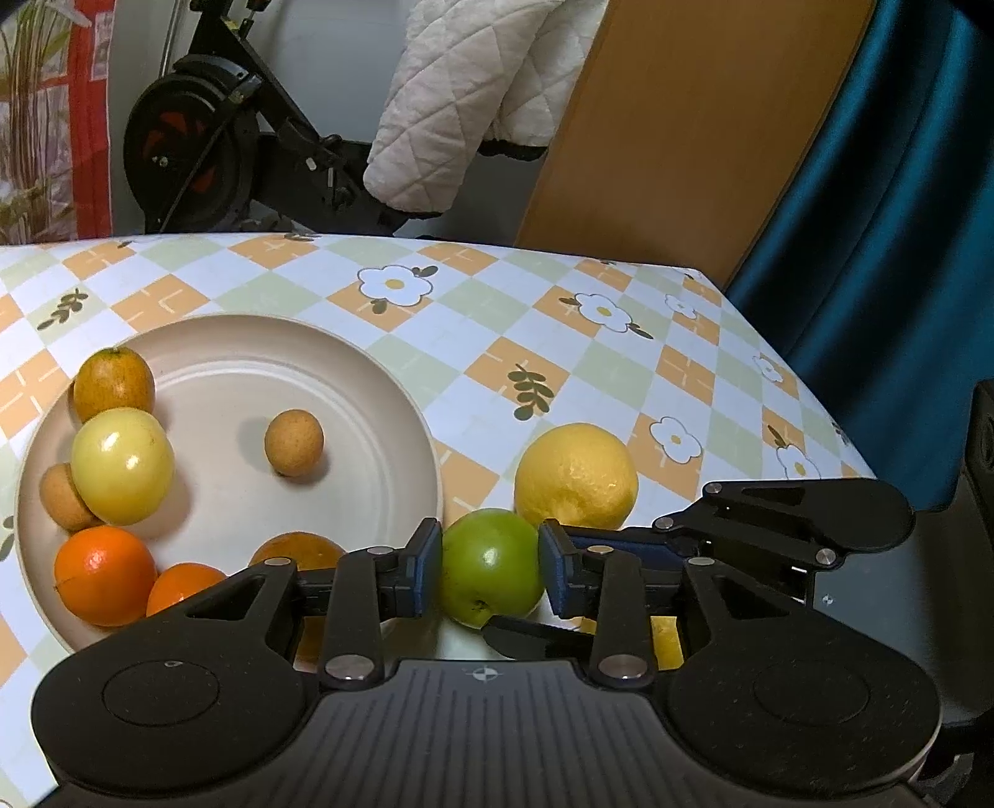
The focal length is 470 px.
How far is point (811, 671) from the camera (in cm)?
4.7
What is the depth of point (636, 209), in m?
0.553
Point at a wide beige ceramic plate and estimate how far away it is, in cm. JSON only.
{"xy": [225, 374], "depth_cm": 21.7}
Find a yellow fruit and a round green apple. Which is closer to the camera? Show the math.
Yellow fruit: at (578, 475), depth: about 18.7 cm
Round green apple: at (491, 548), depth: about 15.9 cm
Comparison: 15.9 < 18.7
Closer to the camera: round green apple
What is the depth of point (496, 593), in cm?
15.5
